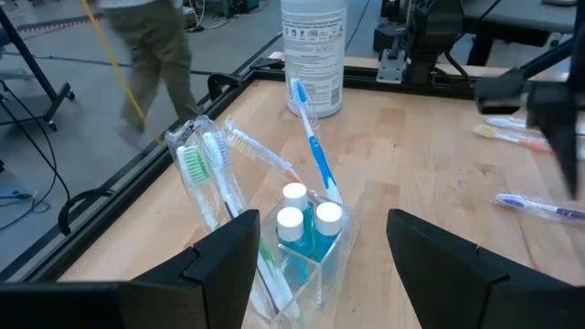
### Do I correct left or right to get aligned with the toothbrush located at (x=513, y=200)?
right

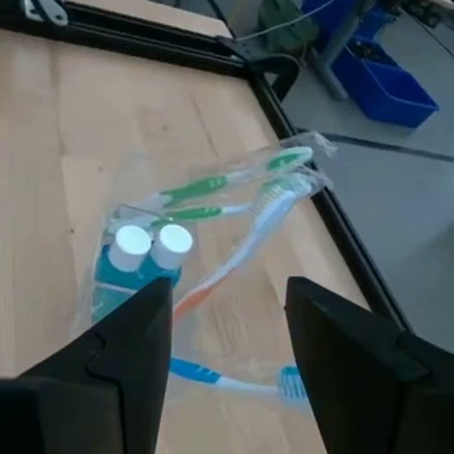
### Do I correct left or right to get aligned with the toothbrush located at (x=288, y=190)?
right

